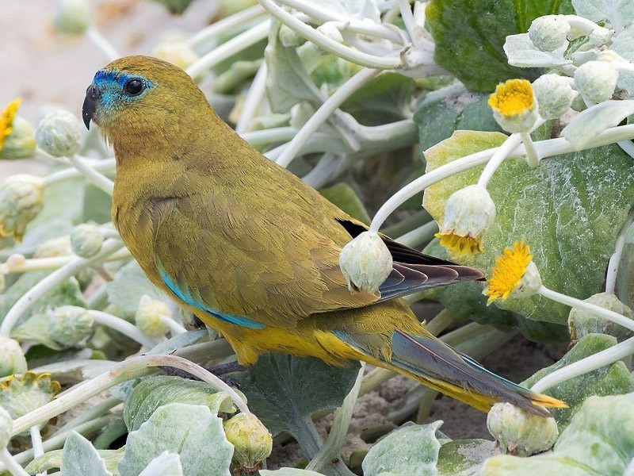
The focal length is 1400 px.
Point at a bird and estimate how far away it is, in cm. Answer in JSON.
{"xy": [265, 242], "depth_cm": 53.5}
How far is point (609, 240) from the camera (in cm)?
51.6
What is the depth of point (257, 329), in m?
0.54
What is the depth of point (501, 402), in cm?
46.8
